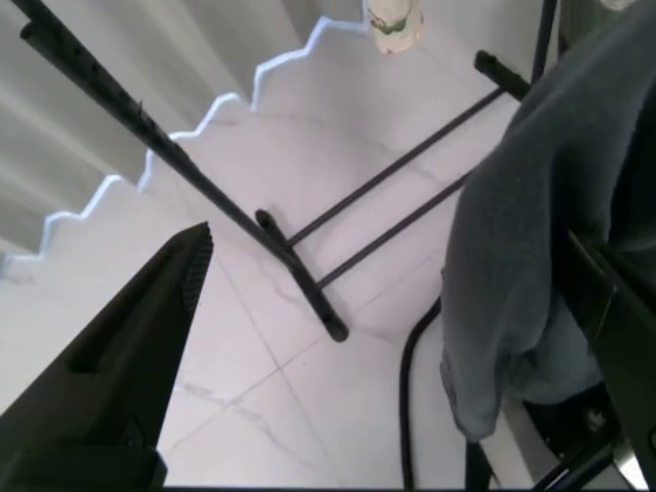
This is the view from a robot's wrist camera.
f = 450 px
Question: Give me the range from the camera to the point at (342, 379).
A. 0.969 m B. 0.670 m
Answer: A.

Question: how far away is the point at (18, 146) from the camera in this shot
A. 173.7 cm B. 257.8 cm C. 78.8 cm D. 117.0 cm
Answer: D.

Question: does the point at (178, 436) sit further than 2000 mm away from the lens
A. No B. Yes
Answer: A.

